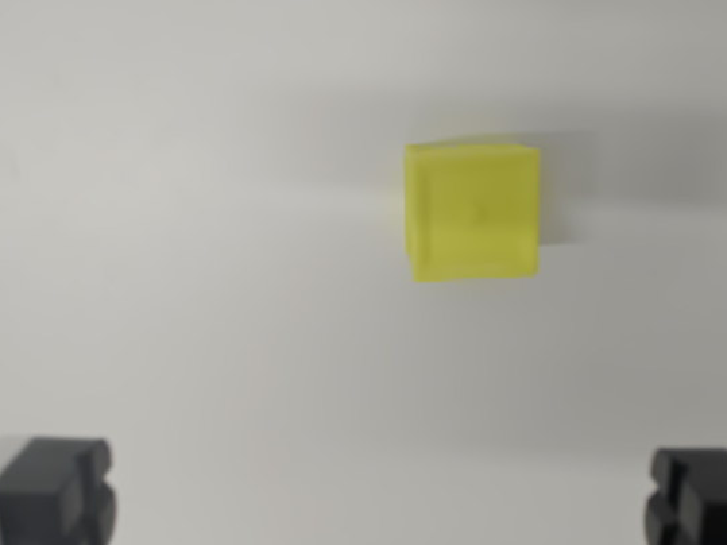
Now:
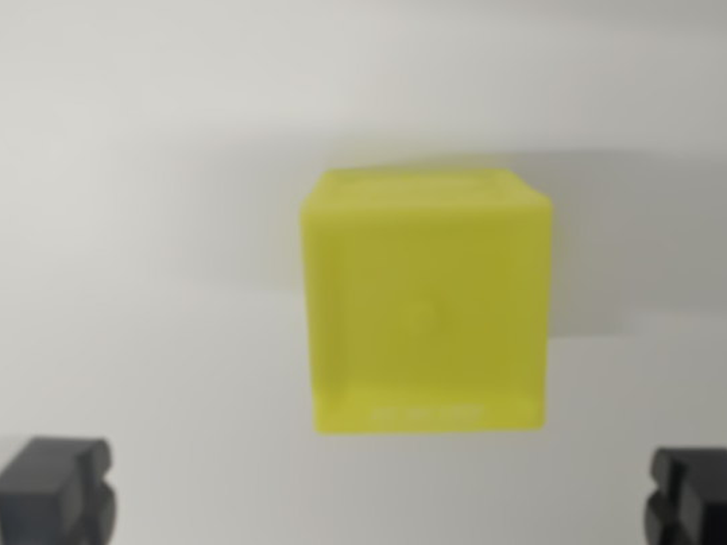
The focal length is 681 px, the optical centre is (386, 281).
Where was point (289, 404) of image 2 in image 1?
[380, 290]
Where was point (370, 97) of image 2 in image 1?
[432, 97]
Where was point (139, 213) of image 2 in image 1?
[293, 170]
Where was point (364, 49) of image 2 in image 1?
[429, 69]
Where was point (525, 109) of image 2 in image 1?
[523, 103]
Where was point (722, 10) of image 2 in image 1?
[635, 43]
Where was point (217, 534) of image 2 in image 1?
[332, 380]
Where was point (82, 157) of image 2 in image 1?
[261, 136]
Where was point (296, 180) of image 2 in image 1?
[387, 147]
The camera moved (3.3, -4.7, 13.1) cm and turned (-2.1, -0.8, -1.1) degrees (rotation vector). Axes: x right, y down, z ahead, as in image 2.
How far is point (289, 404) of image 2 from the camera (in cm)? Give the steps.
Match in image 1: (380, 290)
Lens distortion: small
Without the rotation = (380, 290) rotated by (2.1, 0.8, 1.1) degrees = (390, 265)
Disparity in y = 265 - 404 = -139 px
Pixels from centre = 265 - 281 = -16 px
Depth = (focal length * move down - pixels from centre * move ahead) / disparity = (681 * (-4.7) - (-16) * 13.1) / (-139) = (-3200.7 - (-209.6)) / (-139) = -2991.1 / (-139) = 21.5 cm
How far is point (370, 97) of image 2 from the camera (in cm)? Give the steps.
Match in image 1: (432, 97)
Lens distortion: small
Without the rotation = (432, 97) rotated by (2.1, 0.8, 1.1) degrees = (446, 71)
Disparity in x = 446 - 370 = 76 px
Pixels from centre = 446 - 386 = 60 px
Depth = (focal length * move right - pixels from centre * move ahead) / disparity = (681 * 3.3 - 60 * 13.1) / 76 = (2247.3 - 786) / 76 = 1461.3 / 76 = 19.2 cm
